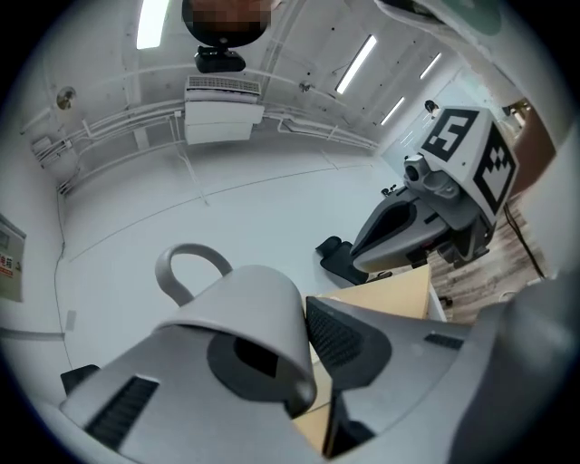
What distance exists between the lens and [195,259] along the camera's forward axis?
3.029ft

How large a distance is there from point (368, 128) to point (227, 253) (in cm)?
587.6

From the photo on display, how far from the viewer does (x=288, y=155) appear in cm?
211.1

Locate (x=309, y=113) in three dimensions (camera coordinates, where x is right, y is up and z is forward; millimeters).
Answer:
(334, 2220, 2097)

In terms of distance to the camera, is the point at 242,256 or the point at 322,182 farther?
the point at 322,182

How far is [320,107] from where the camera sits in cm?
262.6

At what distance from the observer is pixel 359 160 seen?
11.716 feet

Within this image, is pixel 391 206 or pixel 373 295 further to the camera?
pixel 373 295

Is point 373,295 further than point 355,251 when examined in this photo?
Yes

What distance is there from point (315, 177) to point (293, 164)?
416 millimetres

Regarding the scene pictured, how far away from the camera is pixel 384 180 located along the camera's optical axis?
379.2cm

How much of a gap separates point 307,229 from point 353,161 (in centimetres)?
300.2

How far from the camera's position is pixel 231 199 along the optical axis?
130.8cm

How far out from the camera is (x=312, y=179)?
202.6cm

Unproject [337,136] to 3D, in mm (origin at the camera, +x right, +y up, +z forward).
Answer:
(1001, 2081, 2558)

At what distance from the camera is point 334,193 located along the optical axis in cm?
211.0

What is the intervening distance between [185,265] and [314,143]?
325.8cm

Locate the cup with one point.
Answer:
(250,317)

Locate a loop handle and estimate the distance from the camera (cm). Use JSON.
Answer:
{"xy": [186, 265], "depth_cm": 87.2}
